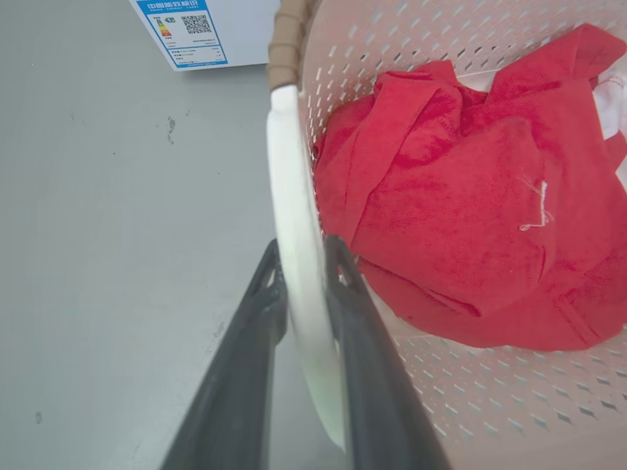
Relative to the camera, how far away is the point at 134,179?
44.5cm

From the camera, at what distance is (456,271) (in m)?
0.196

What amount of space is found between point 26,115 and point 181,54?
26.9 centimetres

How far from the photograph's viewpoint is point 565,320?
8.28 inches

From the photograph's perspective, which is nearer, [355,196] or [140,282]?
[355,196]

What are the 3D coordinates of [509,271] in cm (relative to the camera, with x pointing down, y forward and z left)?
(2.2, 18.8, -11.6)

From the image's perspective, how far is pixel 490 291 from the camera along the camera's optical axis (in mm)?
189

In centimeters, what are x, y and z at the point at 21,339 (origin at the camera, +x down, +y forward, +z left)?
(13.8, 41.1, 38.4)

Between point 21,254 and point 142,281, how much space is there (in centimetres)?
18.1

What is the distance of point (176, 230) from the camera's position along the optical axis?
432 millimetres

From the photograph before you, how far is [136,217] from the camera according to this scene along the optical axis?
436 millimetres

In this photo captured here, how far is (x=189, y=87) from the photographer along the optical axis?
0.463 meters

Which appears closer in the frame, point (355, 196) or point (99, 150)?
point (355, 196)

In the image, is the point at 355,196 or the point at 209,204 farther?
the point at 209,204

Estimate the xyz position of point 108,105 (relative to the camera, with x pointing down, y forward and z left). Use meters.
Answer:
(-0.192, 0.462, 0.303)

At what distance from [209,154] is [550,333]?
0.426 metres

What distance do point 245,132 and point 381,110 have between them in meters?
0.299

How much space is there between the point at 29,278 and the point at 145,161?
0.725 feet

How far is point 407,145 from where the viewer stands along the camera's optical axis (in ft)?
0.674

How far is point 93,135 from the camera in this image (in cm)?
45.5

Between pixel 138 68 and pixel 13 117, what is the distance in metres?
0.204
